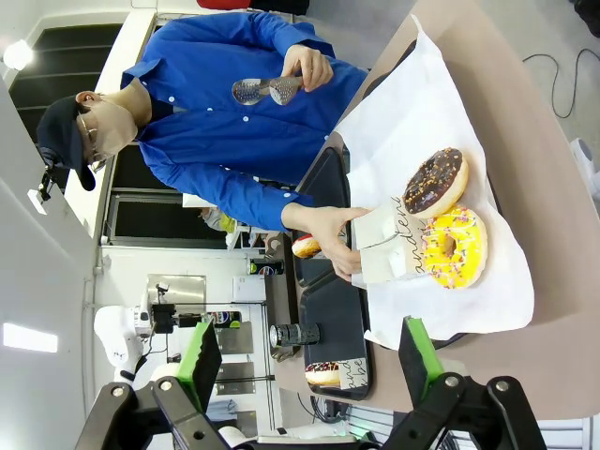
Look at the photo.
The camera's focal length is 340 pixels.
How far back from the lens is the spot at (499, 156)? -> about 32.3 cm
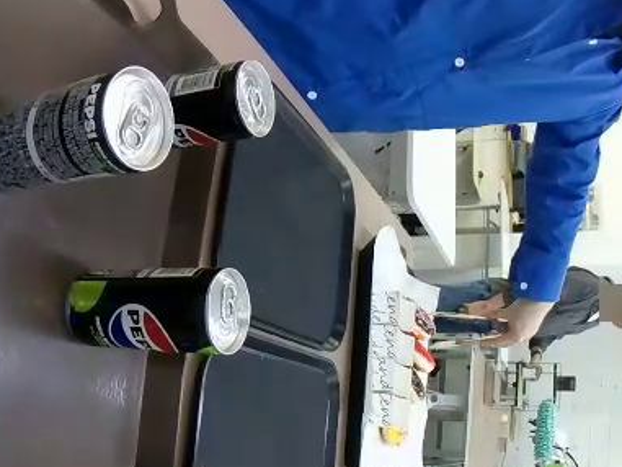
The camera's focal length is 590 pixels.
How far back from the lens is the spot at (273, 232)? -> about 66.5 cm
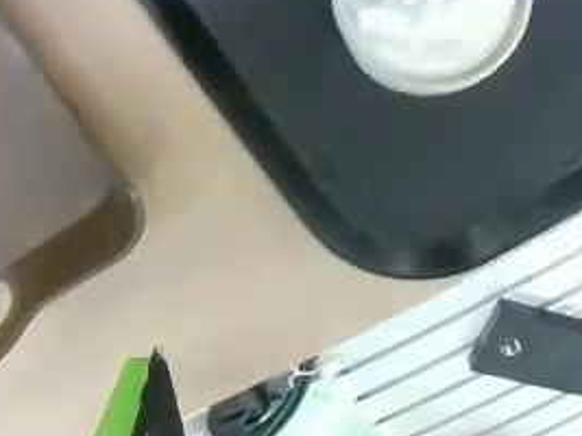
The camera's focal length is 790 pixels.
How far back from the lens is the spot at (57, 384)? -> about 43.2 cm
